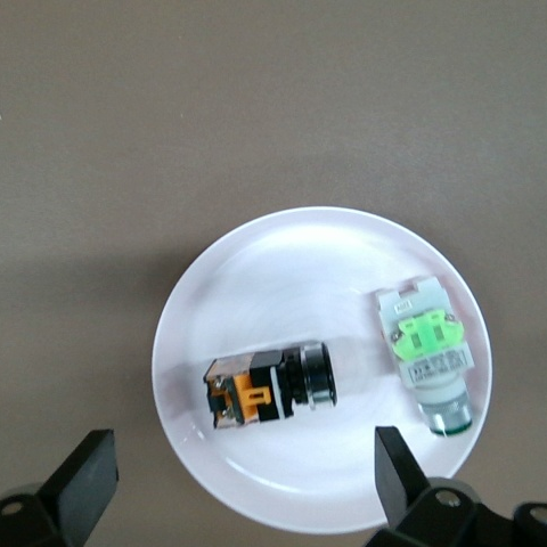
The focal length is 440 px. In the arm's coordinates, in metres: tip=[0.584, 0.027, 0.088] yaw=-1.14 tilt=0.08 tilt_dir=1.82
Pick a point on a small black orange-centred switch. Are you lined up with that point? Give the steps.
Small black orange-centred switch: at (269, 386)
Where the gripper would land: (260, 380)
Offset right in the picture ≈ 0.005 m
Offset up in the picture ≈ -0.003 m
Picture right, in the arm's axes = (cos(yaw), sin(yaw)) = (cos(-1.14), sin(-1.14)) = (0.418, -0.909)
Picture up, in the arm's axes = (-sin(yaw), cos(yaw)) = (0.909, 0.418)
Move = offset right × picture right + offset up × picture up = 0.005 × (0.418, -0.909) + (-0.003) × (0.909, 0.418) = (-0.001, -0.006) m
Goal = tip + move = (0.584, 0.027) + (-0.001, -0.006) = (0.583, 0.021) m
Length of the move = √((-0.001)² + (-0.006)²) = 0.006 m
Lined up (within 0.02 m)? 0.006 < 0.02, so yes
